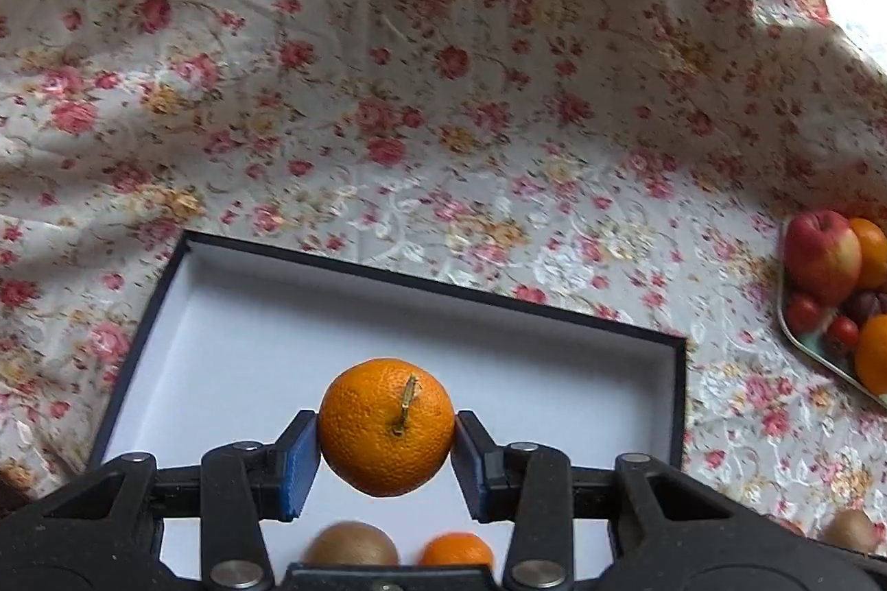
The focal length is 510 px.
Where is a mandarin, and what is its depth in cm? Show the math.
Pixel: (387, 426)
Edge pixels: (323, 398), (447, 456)
Size in the image = sqrt((447 - 323)^2 + (456 - 398)^2) = 137 px
Physical size: about 3.7 cm
Distance from the camera = focal length * physical size / size in the image = 510 * 3.7 / 137 = 13.8 cm
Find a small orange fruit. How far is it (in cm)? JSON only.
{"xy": [457, 550], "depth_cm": 23.5}
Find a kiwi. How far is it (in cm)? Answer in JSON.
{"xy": [352, 544], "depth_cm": 22.8}
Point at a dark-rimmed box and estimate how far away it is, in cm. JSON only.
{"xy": [221, 351], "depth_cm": 31.3}
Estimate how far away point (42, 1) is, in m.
0.226
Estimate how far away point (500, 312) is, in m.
0.295
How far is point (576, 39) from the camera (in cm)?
34.7
